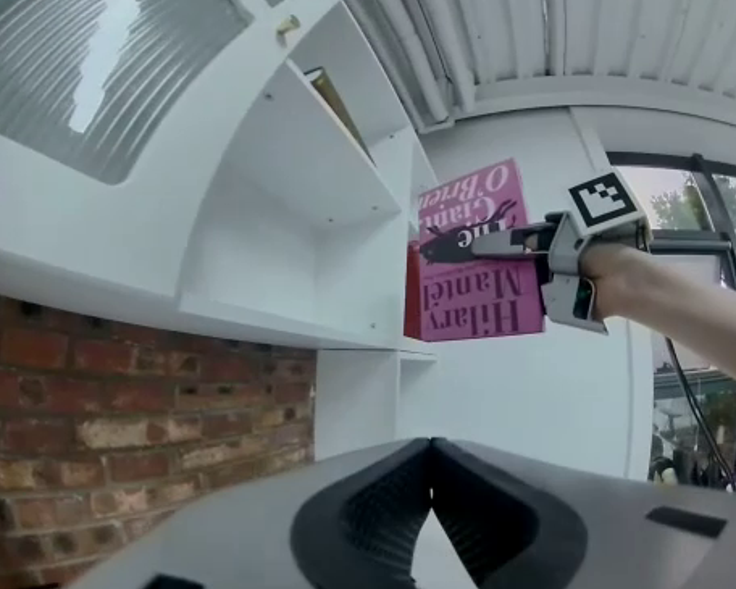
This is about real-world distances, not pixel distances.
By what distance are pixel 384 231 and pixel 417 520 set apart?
560mm

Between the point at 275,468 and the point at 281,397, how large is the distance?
0.18 meters

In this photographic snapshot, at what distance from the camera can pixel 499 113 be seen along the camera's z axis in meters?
1.24

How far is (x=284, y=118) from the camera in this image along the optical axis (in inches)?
13.66

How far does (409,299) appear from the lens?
0.61 metres

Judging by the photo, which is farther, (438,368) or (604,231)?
(438,368)

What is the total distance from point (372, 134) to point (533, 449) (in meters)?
1.29

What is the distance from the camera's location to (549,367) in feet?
2.55

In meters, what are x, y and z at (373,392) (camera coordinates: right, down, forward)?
(0.007, 0.210, 0.500)

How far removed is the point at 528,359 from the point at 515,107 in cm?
146.3

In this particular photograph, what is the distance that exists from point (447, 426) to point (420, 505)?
3.346 feet

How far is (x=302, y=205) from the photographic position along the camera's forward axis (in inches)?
22.75

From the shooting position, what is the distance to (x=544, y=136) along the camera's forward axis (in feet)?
3.46

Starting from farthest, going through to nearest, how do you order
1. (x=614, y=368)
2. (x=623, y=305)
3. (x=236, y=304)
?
1. (x=614, y=368)
2. (x=236, y=304)
3. (x=623, y=305)

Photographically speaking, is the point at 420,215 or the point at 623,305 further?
the point at 420,215

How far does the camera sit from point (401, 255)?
0.54m

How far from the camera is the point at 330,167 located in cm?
45.1

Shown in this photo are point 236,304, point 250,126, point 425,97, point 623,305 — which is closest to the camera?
point 623,305

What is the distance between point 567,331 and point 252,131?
1.16 meters

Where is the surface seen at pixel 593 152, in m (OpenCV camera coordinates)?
(1.161, -0.837, 0.890)

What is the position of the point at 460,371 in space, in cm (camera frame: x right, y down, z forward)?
(39.5, 33.6, 96.5)

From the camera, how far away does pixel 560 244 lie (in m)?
0.18

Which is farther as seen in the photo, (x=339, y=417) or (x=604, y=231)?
(x=339, y=417)
